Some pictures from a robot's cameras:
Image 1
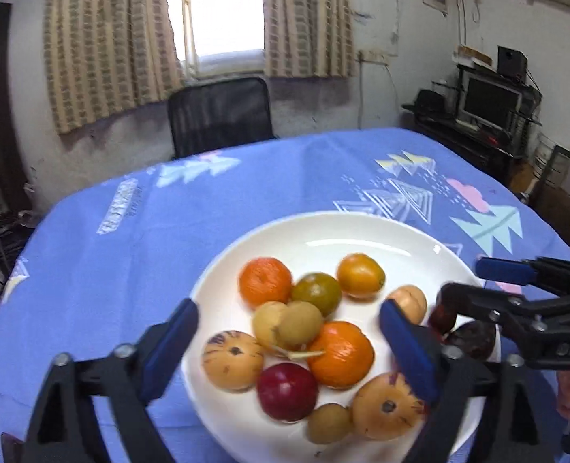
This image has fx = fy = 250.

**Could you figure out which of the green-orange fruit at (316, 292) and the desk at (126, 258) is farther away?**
The desk.

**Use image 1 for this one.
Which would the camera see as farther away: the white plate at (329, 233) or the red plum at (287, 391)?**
The white plate.

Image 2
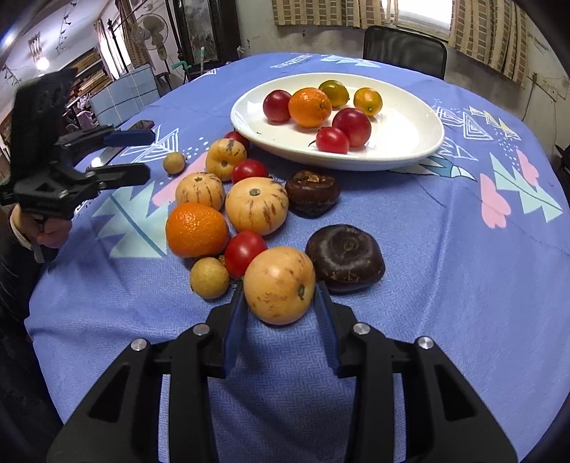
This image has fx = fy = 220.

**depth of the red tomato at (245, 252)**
Roughly 129 millimeters.

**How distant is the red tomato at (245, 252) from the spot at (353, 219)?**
Roughly 84 millimeters.

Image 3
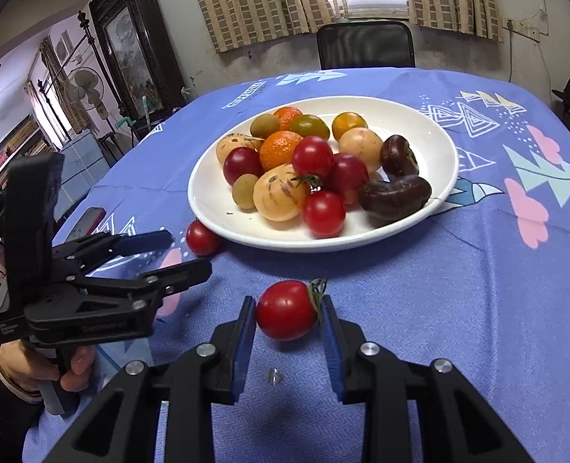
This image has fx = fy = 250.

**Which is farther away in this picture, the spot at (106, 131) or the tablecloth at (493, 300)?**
The spot at (106, 131).

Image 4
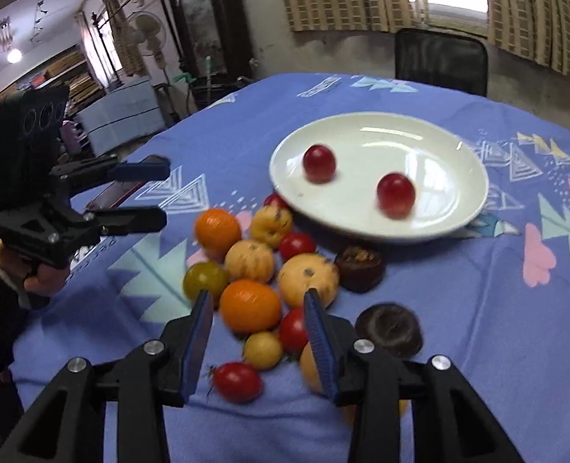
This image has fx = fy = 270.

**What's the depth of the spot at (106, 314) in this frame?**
Roughly 217 millimeters.

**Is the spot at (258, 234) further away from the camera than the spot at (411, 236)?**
Yes.

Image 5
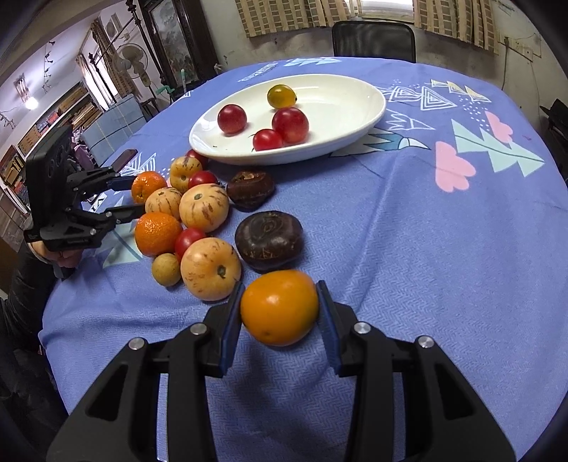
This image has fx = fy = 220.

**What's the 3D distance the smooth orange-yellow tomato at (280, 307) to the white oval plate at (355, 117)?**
Roughly 241 millimeters.

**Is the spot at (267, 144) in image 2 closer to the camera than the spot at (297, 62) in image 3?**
Yes.

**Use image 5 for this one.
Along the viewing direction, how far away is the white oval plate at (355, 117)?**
Roughly 231 millimeters.

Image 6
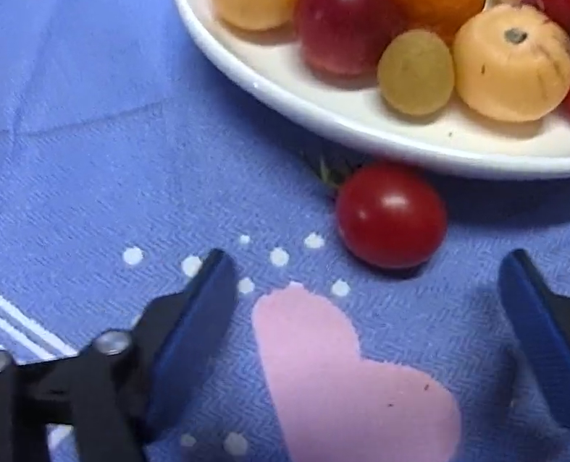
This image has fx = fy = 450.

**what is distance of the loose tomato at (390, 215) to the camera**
Roughly 116 millimeters.

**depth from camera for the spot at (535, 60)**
Roughly 120 millimeters.

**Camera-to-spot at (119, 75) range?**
Roughly 173 millimeters.

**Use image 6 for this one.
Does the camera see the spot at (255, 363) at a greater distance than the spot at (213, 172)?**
No.

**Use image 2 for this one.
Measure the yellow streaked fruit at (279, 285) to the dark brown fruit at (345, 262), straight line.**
Roughly 40 millimeters.

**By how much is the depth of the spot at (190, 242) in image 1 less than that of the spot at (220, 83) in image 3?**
1082 millimeters.

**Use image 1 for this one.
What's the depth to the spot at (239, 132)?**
Roughly 972 millimeters.

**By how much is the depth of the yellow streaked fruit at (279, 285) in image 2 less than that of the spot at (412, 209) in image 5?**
43 millimeters.

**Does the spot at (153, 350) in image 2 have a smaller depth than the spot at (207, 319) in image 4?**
Yes.

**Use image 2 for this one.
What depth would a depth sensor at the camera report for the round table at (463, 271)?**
Roughly 119 millimeters.

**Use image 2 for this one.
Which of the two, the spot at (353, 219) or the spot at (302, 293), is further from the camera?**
The spot at (353, 219).

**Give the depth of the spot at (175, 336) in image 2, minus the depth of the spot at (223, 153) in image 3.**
-130 millimeters.

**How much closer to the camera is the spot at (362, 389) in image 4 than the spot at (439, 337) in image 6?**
57 millimeters.

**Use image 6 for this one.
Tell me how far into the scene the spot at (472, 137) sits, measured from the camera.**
Roughly 144 millimeters.

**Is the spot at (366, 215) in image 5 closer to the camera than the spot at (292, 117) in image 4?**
Yes.

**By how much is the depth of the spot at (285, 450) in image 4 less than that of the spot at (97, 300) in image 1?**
86 millimeters.

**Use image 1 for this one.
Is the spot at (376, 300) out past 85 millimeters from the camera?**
Yes.

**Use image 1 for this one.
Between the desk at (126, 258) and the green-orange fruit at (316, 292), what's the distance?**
Roughly 237 millimeters.

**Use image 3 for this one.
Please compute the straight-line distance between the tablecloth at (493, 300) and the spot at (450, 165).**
Roughly 110 millimeters.

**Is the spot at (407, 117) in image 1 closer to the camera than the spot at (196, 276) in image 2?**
No.

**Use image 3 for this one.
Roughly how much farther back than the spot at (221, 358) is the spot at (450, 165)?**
Roughly 84 millimeters.

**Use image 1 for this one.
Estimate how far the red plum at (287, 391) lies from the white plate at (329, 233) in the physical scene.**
Roughly 171 millimeters.

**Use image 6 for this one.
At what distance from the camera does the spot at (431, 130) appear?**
Roughly 145 millimeters.

